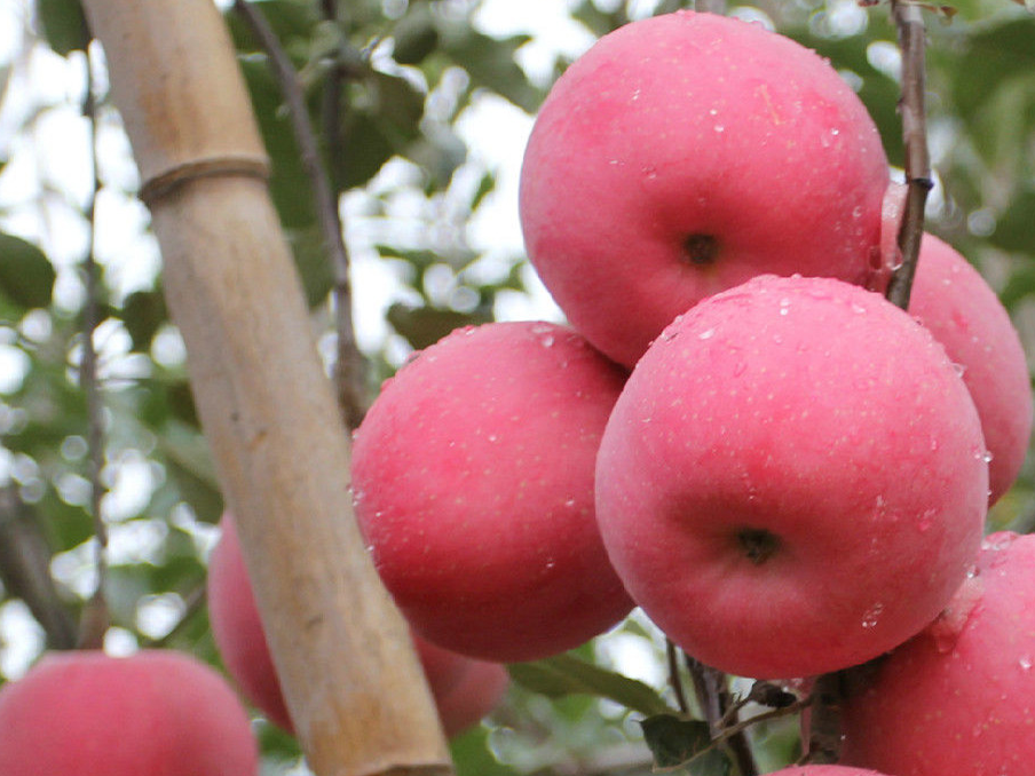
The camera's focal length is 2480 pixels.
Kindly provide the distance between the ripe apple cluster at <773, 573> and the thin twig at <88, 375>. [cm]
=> 34.7 centimetres
